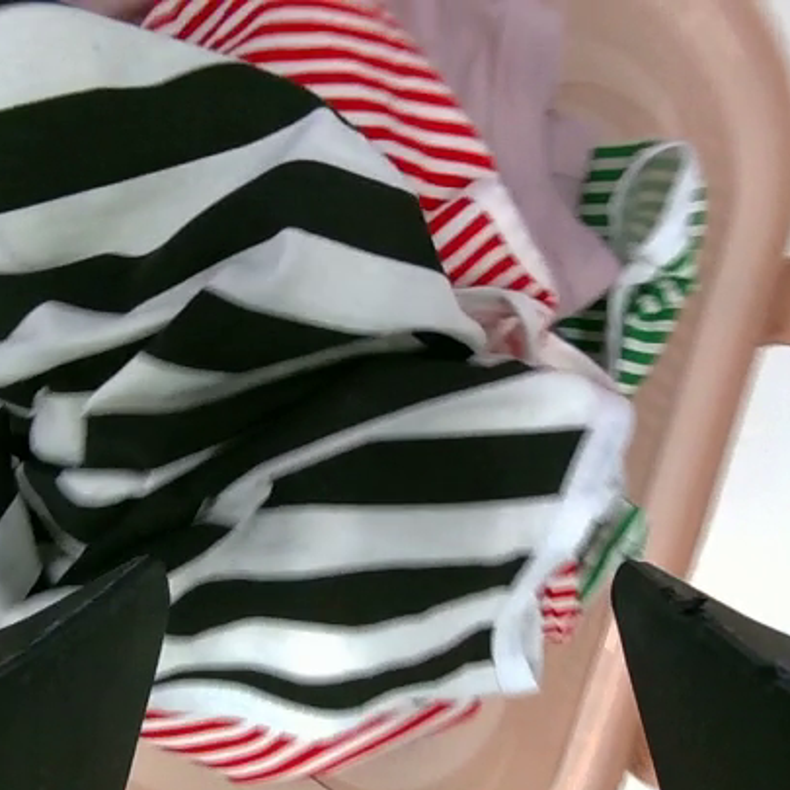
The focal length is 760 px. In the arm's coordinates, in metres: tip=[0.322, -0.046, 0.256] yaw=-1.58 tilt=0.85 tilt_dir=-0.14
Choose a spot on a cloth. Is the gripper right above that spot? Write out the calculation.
Cloth: pixel (219, 371)
Where the gripper would land: (367, 541)
Error right in the picture ≈ -0.037 m
Error up in the picture ≈ 0.042 m
Picture right, in the arm's axes = (cos(yaw), sin(yaw)) = (cos(-1.58), sin(-1.58)) = (-0.009, -1.000)
Picture up, in the arm's axes = (-sin(yaw), cos(yaw)) = (1.000, -0.009)
Move = error right × picture right + error up × picture up = -0.037 × (-0.009, -1.000) + 0.042 × (1.000, -0.009) = (0.042, 0.037) m
Target = tip + move = (0.322, -0.046) + (0.042, 0.037) = (0.364, -0.009) m
Length of the move = √(0.042² + 0.037²) = 0.056 m
Lined up (within 0.02 m)? 0.056 ≥ 0.02, so no
